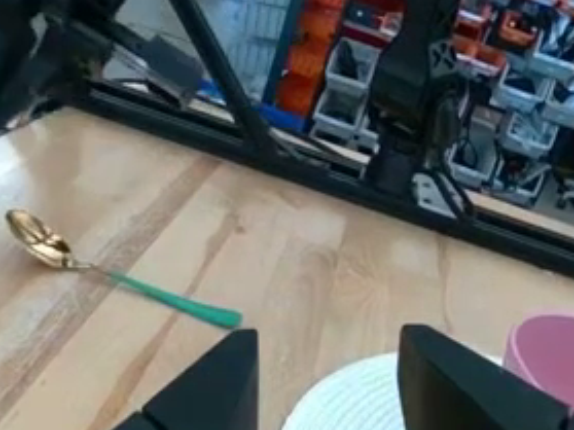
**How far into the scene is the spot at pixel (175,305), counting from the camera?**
44.1cm

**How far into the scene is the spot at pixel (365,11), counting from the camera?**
260.1cm

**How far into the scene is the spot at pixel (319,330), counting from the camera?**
46.9cm

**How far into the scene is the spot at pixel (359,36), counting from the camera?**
263.0cm

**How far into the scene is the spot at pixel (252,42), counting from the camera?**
292.5cm

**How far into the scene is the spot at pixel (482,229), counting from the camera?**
70.2cm

